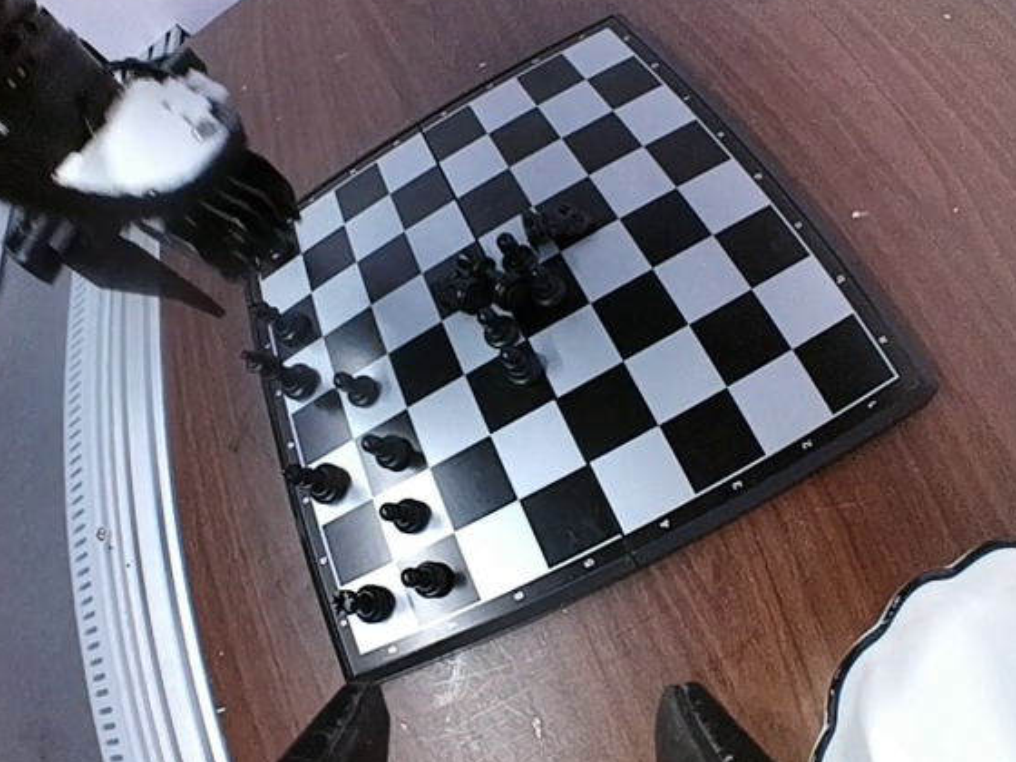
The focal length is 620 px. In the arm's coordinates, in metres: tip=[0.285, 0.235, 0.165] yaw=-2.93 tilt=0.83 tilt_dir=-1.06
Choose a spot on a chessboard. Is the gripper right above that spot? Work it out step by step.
Chessboard: at (706, 352)
Where the gripper would land: (641, 654)
Gap right in the image ~ 0.038 m
Gap up in the image ~ 0.118 m
Image right, in the arm's axes = (cos(yaw), sin(yaw)) = (cos(-2.93), sin(-2.93)) = (-0.978, -0.210)
Image up, in the arm's axes = (-sin(yaw), cos(yaw)) = (0.210, -0.978)
Move = gap right * image right + gap up * image up = 0.038 * (-0.978, -0.210) + 0.118 * (0.210, -0.978) = (-0.012, -0.123) m
Target = tip + move = (0.285, 0.235) + (-0.012, -0.123) = (0.273, 0.112) m
Distance to move = sqrt((-0.012)**2 + (-0.123)**2) = 0.124 m
Lined up (within 0.02 m)? 0.124 >= 0.02, so no
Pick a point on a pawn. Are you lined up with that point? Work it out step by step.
Pawn: at (407, 516)
Where the gripper would land: (641, 654)
Gap right in the image ~ -0.094 m
Gap up in the image ~ 0.060 m
Image right, in the arm's axes = (cos(yaw), sin(yaw)) = (cos(-2.93), sin(-2.93)) = (-0.978, -0.210)
Image up, in the arm's axes = (-sin(yaw), cos(yaw)) = (0.210, -0.978)
Move = gap right * image right + gap up * image up = -0.094 * (-0.978, -0.210) + 0.060 * (0.210, -0.978) = (0.105, -0.039) m
Target = tip + move = (0.285, 0.235) + (0.105, -0.039) = (0.390, 0.196) m
Distance to move = sqrt(0.105**2 + (-0.039)**2) = 0.112 m
Lined up (within 0.02 m)? 0.112 >= 0.02, so no
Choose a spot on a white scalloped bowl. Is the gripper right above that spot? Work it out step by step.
White scalloped bowl: at (957, 701)
Where the gripper would land: (641, 654)
Gap right in the image ~ 0.124 m
Gap up in the image ~ -0.032 m
Image right, in the arm's axes = (cos(yaw), sin(yaw)) = (cos(-2.93), sin(-2.93)) = (-0.978, -0.210)
Image up, in the arm's axes = (-sin(yaw), cos(yaw)) = (0.210, -0.978)
Move = gap right * image right + gap up * image up = 0.124 * (-0.978, -0.210) + (-0.032) * (0.210, -0.978) = (-0.128, 0.005) m
Target = tip + move = (0.285, 0.235) + (-0.128, 0.005) = (0.157, 0.240) m
Distance to move = sqrt((-0.128)**2 + 0.005**2) = 0.128 m
Lined up (within 0.02 m)? 0.128 >= 0.02, so no
